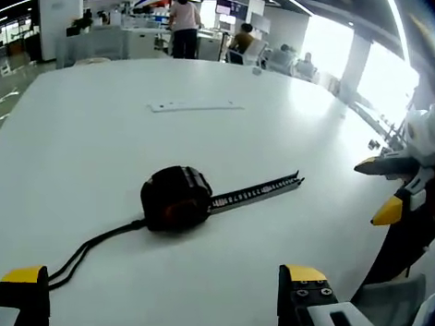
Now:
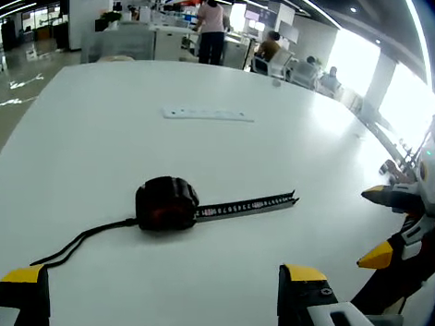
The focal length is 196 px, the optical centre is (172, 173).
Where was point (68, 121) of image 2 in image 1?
[52, 126]
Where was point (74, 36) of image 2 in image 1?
[47, 47]
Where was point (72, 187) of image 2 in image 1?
[65, 195]
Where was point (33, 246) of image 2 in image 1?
[30, 266]
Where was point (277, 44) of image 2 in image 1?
[250, 36]
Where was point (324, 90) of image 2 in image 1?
[300, 76]
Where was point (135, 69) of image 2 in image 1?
[114, 69]
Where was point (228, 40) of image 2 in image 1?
[201, 36]
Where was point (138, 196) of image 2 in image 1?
[143, 193]
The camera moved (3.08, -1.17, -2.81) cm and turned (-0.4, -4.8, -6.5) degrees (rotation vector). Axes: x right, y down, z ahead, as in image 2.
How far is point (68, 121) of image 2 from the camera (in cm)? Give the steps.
In image 1: (52, 126)
Lens distortion: too large to triangulate
Estimated depth ≈ 46.3 cm
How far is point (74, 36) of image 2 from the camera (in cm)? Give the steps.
In image 1: (47, 47)
Lens distortion: too large to triangulate
Estimated depth ≈ 356.3 cm
